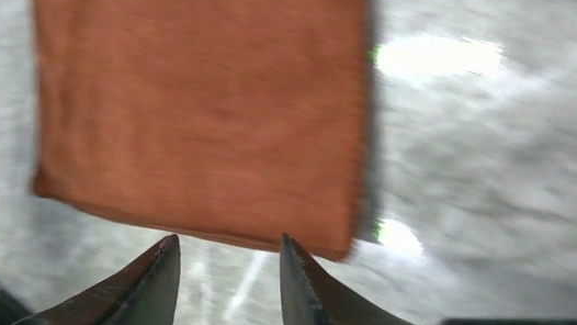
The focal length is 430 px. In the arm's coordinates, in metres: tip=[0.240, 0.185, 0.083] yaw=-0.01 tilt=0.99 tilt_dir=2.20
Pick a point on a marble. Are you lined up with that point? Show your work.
Marble: pixel (479, 53)
Spot straight below the gripper: (332, 217)
Offset right in the image ≈ 0.056 m
Offset up in the image ≈ 0.068 m
Image right, in the arm's axes = (cos(yaw), sin(yaw)) = (cos(-0.01), sin(-0.01)) = (1.000, -0.010)
Image up, in the arm's axes = (-sin(yaw), cos(yaw)) = (0.010, 1.000)
Move = offset right × image right + offset up × image up = 0.056 × (1.000, -0.010) + 0.068 × (0.010, 1.000) = (0.057, 0.067) m
Goal = tip + move = (0.240, 0.185) + (0.057, 0.067) = (0.297, 0.252) m
Length of the move = √(0.057² + 0.067²) = 0.088 m
Lined up (within 0.02 m)? 0.088 ≥ 0.02, so no
